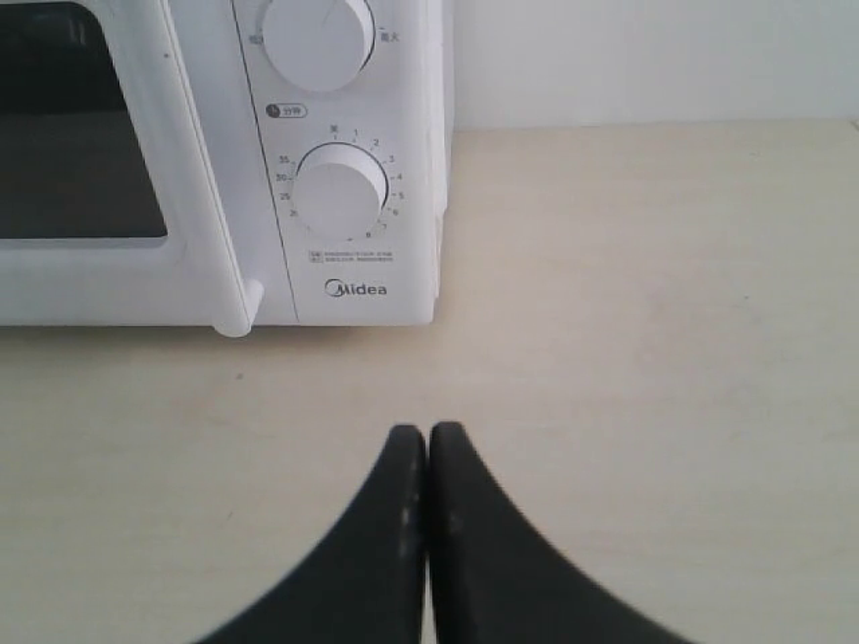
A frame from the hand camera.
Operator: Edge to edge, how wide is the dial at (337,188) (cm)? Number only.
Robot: 4
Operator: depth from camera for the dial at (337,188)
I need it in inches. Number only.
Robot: 13
